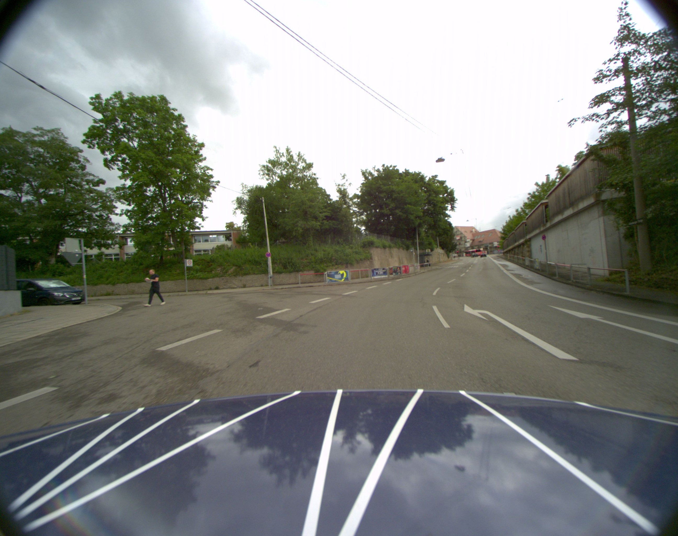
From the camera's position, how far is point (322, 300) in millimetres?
11367

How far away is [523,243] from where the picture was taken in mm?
35941

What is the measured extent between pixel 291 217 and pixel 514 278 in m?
22.8

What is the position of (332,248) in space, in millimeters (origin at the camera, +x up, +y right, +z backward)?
(2497, -900, -26674)

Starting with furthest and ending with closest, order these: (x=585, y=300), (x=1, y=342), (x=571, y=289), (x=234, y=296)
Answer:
(x=234, y=296) → (x=571, y=289) → (x=585, y=300) → (x=1, y=342)

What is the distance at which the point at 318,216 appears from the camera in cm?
2566

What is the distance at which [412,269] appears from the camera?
26.3 metres

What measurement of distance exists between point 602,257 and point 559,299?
624 cm

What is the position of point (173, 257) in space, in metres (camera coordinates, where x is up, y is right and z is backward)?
(1.53, -18.99, -27.03)

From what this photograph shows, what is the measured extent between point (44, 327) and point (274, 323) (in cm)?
824

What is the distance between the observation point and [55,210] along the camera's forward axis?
24.4 metres

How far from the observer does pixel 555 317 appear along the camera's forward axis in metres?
7.49

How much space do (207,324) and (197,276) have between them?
1905 cm

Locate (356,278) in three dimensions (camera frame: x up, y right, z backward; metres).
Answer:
(-0.78, 1.70, -24.28)

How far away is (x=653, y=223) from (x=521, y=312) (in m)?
9.43

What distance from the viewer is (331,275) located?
18840mm

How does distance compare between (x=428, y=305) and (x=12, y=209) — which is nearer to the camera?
(x=428, y=305)

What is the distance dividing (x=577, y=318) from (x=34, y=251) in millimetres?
41575

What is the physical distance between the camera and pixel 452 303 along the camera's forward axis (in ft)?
34.2

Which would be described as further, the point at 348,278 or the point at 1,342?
the point at 348,278

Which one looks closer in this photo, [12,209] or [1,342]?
[1,342]

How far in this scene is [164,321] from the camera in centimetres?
823

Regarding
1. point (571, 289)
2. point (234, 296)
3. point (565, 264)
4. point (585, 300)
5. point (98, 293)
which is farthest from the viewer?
point (98, 293)
